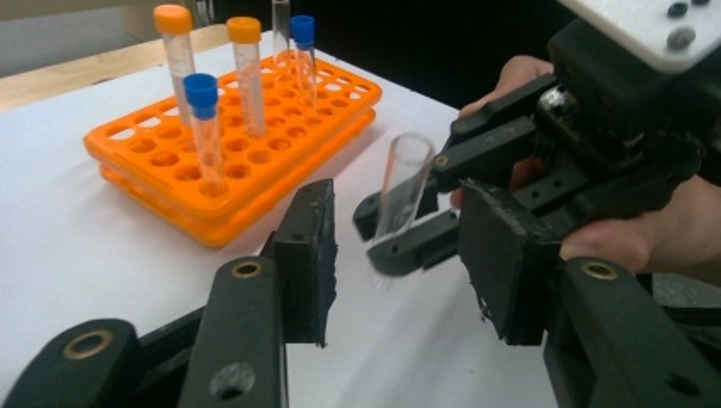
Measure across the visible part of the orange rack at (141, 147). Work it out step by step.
Real size ≈ 24.2 cm
Opposite edges: (133, 197), (382, 92)
Size in the image = √((382 - 133)² + (197 - 92)²) = 270 px
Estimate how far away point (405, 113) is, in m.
0.448
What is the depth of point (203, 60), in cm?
46.1
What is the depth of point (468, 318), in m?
0.258
